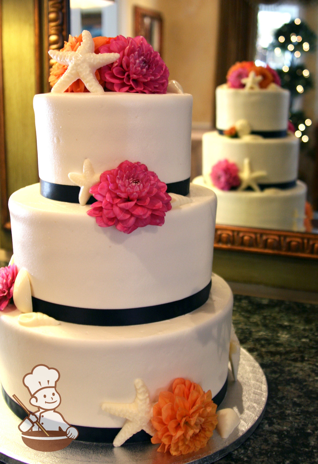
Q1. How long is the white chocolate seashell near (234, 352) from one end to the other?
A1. around 7 cm

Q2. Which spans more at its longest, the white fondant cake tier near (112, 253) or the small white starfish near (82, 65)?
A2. the white fondant cake tier

